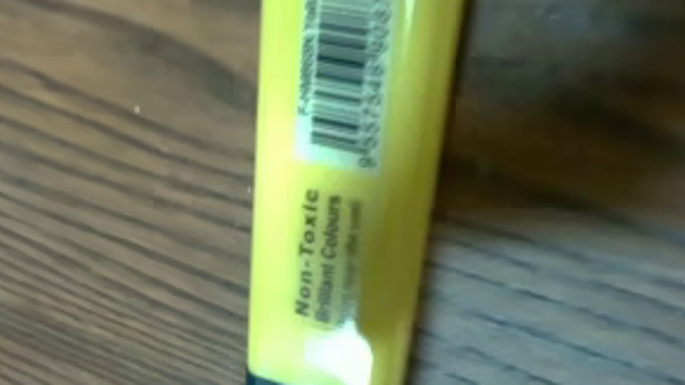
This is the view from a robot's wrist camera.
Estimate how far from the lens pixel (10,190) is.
5.7 inches.

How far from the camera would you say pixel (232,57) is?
4.6 inches.

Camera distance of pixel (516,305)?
4.5 inches.

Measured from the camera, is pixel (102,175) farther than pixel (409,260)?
Yes.

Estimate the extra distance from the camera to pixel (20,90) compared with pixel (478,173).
1.0 inches.

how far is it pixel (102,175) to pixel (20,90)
0.8 inches.

